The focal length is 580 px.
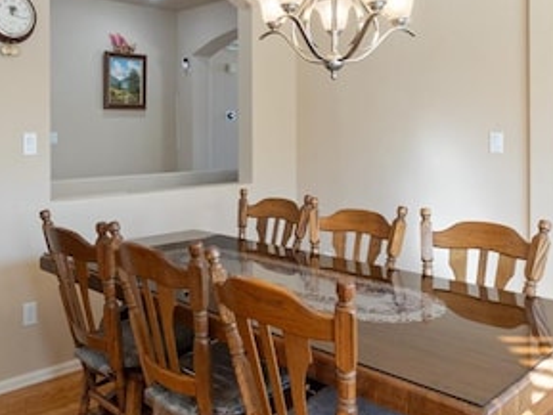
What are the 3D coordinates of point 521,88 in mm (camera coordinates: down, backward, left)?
(-664, -3205, -1344)

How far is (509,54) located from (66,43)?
4.24 m

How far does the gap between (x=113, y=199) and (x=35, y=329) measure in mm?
789

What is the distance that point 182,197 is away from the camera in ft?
12.2

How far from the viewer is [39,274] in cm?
310

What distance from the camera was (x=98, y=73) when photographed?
592cm

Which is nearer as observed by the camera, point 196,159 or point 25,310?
point 25,310

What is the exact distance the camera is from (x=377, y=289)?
2.12 m

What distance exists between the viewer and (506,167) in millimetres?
3323

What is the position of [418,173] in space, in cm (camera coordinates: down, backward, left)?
(-23, -371, -89)

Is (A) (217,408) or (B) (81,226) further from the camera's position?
(B) (81,226)

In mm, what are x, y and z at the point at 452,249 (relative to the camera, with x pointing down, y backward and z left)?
(148, -2288, -666)

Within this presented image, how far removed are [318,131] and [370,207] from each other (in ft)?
2.25

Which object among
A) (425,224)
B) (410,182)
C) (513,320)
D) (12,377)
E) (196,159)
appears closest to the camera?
(513,320)

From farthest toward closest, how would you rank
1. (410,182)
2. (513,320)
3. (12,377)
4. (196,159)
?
(196,159) → (410,182) → (12,377) → (513,320)

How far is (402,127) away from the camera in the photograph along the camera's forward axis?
3742 mm

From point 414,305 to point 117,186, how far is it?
2.19 m

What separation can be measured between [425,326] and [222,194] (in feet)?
7.86

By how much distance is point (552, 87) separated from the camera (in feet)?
10.0

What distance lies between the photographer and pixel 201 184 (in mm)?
4063

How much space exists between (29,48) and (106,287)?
156cm

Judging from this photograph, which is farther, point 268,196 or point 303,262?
point 268,196

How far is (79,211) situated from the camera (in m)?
3.22
